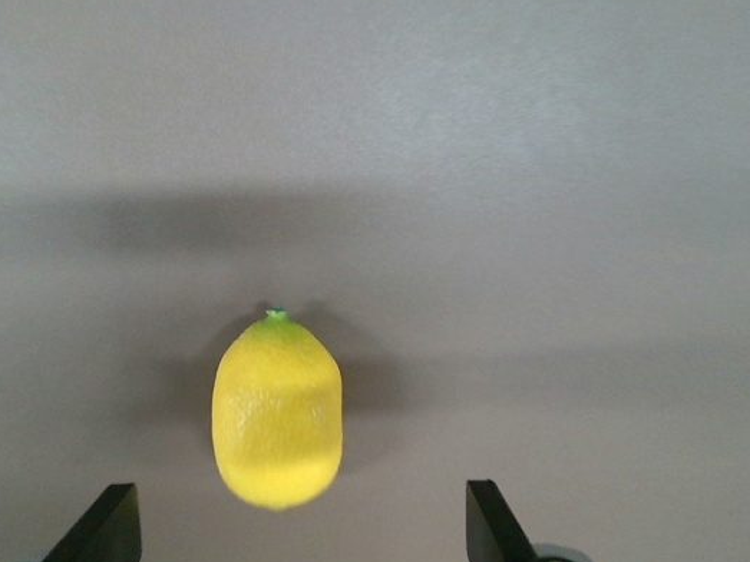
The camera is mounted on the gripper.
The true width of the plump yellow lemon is 54 millimetres.
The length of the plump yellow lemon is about 88 millimetres.
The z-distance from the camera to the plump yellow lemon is 224 millimetres.
